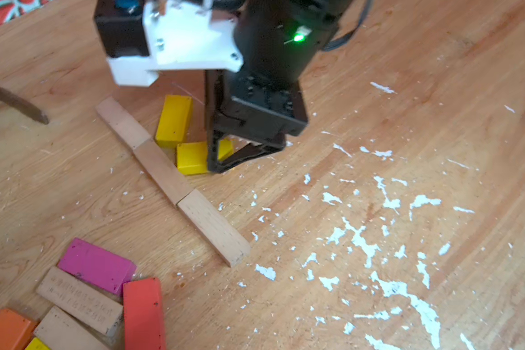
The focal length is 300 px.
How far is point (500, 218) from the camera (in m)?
0.291
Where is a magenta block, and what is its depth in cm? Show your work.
Location: (96, 265)
Opposite edges: (65, 253), (130, 280)
Span in pixels = √((130 − 65)² + (280 − 253)²) = 70 px
Physical span ≈ 6.5 cm
Depth = focal length × physical span ÷ span in pixels = 300 × 6.5 ÷ 70 = 27.9 cm
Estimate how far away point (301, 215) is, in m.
0.296
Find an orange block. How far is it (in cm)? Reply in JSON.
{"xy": [8, 335], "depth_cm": 24.3}
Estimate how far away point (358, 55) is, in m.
0.384
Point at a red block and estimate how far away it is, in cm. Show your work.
Location: (144, 305)
Opposite edges: (124, 322), (163, 319)
Span in pixels = √((163 − 124)² + (322 − 319)²) = 39 px
Physical span ≈ 3.2 cm
Depth = focal length × physical span ÷ span in pixels = 300 × 3.2 ÷ 39 = 24.6 cm
